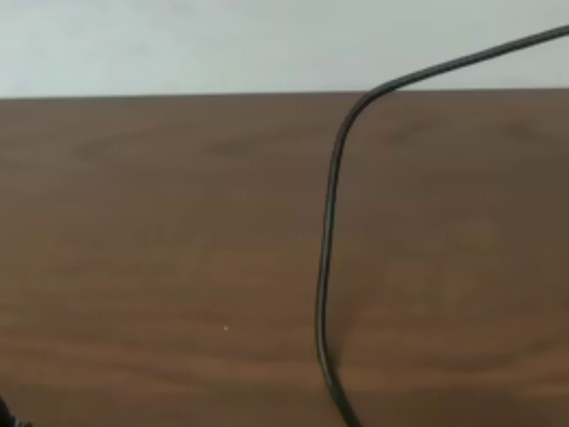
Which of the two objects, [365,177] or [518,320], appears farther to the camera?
[365,177]

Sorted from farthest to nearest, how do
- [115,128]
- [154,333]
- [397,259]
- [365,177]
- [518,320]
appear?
[115,128] → [365,177] → [397,259] → [154,333] → [518,320]

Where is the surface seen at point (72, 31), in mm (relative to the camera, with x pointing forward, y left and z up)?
(619, 180, 157)

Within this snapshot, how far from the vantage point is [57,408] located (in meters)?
0.33

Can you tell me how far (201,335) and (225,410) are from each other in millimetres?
53

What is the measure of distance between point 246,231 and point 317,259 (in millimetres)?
56

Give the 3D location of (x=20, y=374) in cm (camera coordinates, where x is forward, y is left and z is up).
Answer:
(35.3, 12.6, -7.8)

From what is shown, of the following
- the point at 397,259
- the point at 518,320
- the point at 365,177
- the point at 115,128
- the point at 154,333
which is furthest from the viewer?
the point at 115,128

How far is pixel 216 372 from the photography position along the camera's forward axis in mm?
338

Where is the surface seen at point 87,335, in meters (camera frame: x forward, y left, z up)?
(0.372, 0.100, -0.062)

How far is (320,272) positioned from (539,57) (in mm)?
327

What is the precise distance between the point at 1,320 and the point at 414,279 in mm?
223

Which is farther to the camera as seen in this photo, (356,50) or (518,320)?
(356,50)

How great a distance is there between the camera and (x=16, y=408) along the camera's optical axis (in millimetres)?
334

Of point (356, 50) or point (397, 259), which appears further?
point (356, 50)

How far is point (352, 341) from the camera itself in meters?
0.34

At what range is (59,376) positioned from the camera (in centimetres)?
34.8

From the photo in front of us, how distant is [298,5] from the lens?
0.58m

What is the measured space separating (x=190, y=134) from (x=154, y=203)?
10.0 cm

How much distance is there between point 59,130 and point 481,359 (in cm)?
40.9

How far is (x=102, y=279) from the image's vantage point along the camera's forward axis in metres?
0.41

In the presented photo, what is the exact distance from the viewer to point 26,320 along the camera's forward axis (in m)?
0.39

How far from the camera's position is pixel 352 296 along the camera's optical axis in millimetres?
374
